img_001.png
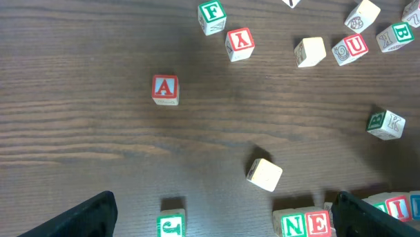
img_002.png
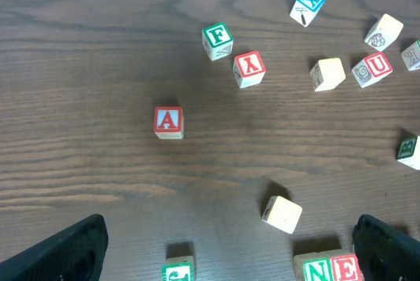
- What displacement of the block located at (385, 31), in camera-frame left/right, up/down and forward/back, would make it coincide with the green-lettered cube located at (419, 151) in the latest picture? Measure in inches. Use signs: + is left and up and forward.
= [-0.6, -6.3, -1.5]
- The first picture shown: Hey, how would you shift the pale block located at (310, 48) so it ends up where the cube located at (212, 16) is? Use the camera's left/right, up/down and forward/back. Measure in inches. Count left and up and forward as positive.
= [5.3, 1.5, -0.3]
